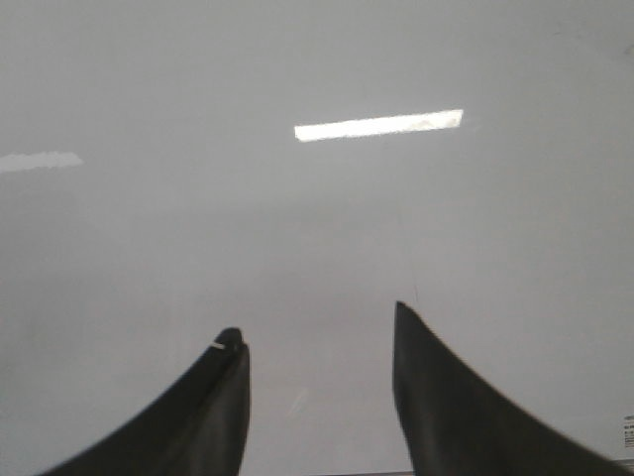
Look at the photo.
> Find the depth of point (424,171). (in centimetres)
approximately 37.1 centimetres
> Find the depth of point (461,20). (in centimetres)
approximately 35.7 centimetres
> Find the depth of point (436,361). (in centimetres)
approximately 9.2 centimetres
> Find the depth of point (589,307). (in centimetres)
approximately 37.6 centimetres
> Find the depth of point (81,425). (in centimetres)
approximately 41.4 centimetres
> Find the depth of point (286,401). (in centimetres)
approximately 40.1 centimetres
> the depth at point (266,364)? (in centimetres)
approximately 39.8 centimetres
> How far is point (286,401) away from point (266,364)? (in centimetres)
approximately 3.5 centimetres
